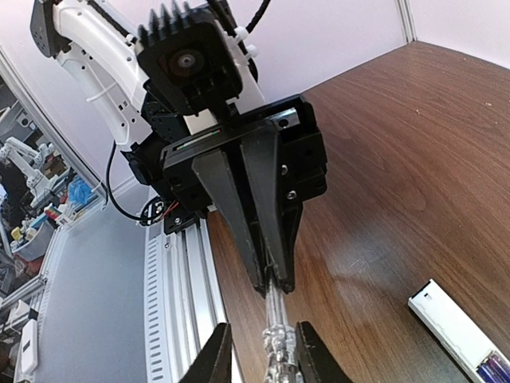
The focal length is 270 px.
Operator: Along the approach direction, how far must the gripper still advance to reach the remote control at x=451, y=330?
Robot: It's 4.2 centimeters.
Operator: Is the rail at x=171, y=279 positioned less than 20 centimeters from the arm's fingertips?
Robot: no
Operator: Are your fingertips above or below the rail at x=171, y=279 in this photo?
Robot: The fingertips appear below the rail at x=171, y=279 in the photo.
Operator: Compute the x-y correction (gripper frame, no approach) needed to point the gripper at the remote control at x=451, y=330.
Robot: You'd move 15.8 centimeters right and 8.6 centimeters down.
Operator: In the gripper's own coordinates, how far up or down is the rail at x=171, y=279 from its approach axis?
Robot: It's 18.3 centimeters down.
